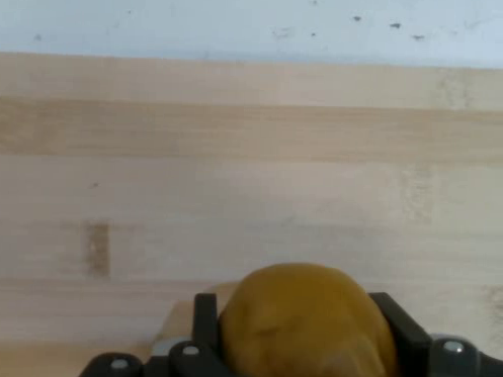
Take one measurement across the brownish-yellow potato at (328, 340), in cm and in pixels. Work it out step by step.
Actual span ≈ 4.2 cm
Edges: (223, 346), (392, 337)
Span in the image = √((392 - 223)² + (346 - 337)²) = 169 px
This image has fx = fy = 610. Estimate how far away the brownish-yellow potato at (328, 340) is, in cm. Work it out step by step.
Distance from the camera = focal length × actual span / span in the image = 610 × 4.2 / 169 = 15.2 cm
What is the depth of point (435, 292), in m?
0.227
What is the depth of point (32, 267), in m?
0.220
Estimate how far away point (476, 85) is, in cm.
25.4
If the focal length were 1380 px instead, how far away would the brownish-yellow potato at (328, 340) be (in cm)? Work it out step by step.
Distance from the camera = focal length × actual span / span in the image = 1380 × 4.2 / 169 = 34.3 cm
